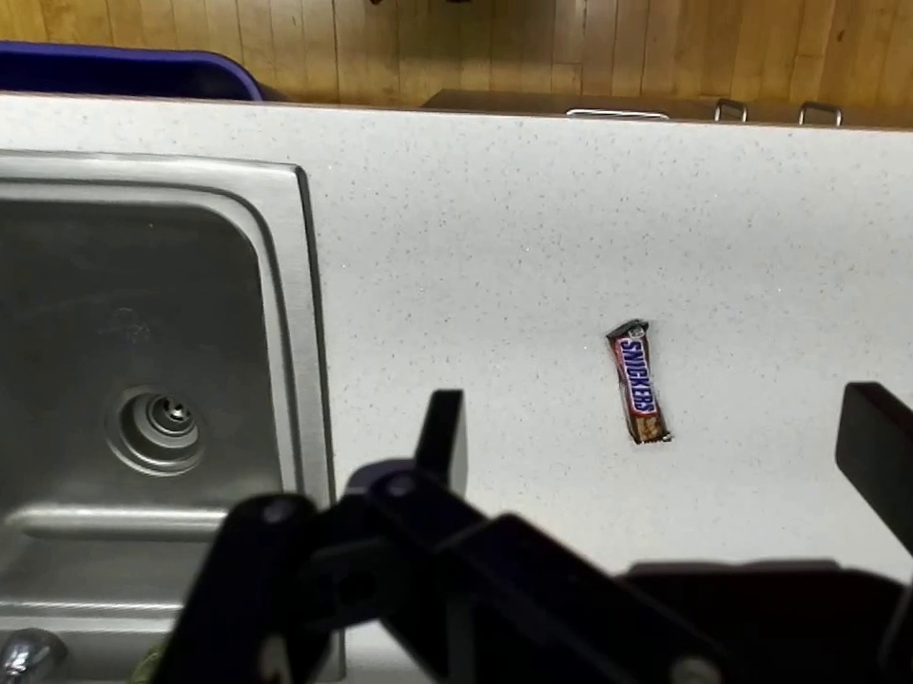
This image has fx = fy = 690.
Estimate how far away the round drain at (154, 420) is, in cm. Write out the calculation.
Actual size ~ 10.1 cm
Edge pixels: (154, 388), (154, 474)
Size in the image = 474 - 388 = 86 px
Depth = focal length * actual size / size in the image = 690 * 10.1 / 86 = 81.0 cm
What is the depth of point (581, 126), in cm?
53.7
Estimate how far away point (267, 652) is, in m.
0.081
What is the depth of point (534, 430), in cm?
64.1
